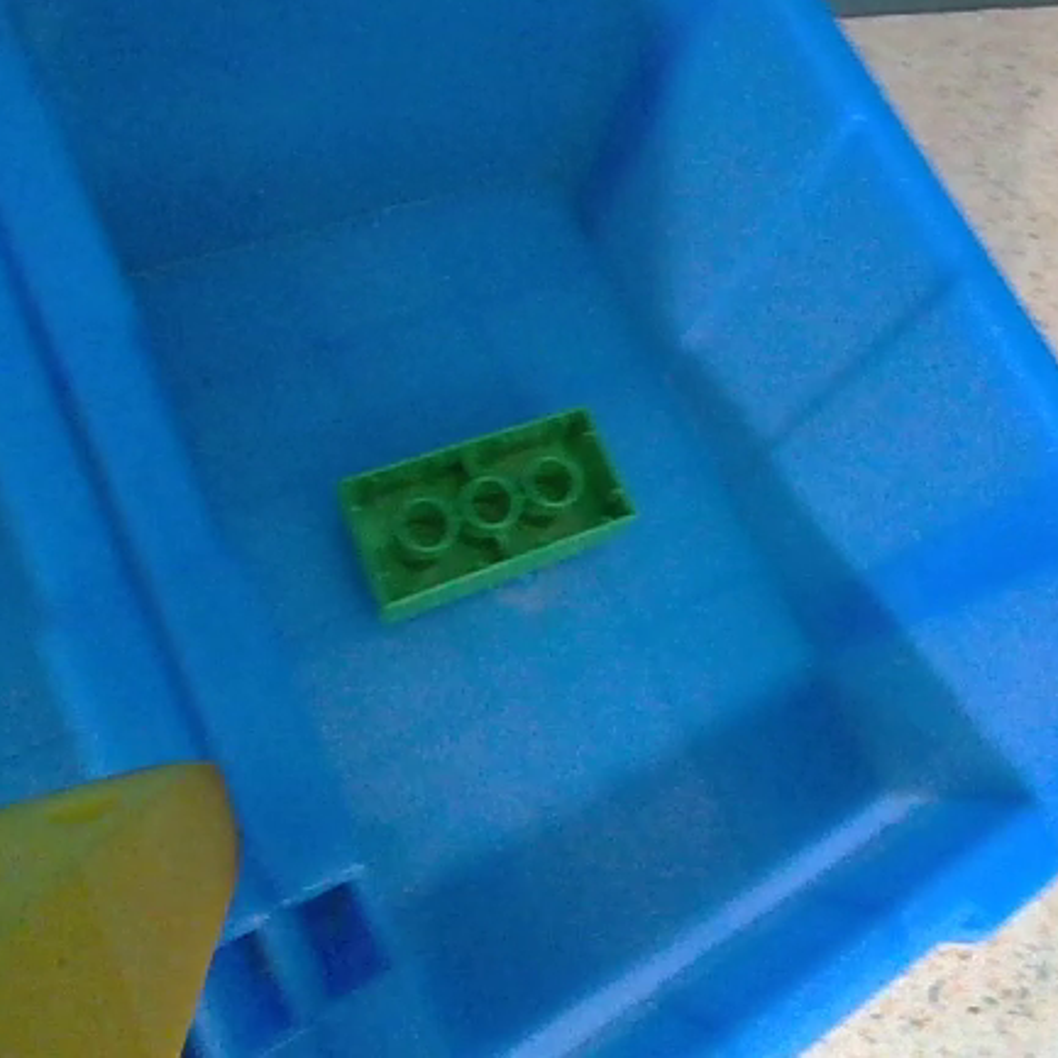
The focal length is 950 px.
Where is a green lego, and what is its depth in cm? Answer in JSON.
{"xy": [489, 514], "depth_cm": 23.3}
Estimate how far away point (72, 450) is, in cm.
11.5
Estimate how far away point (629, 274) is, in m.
0.268
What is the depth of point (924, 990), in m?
0.236
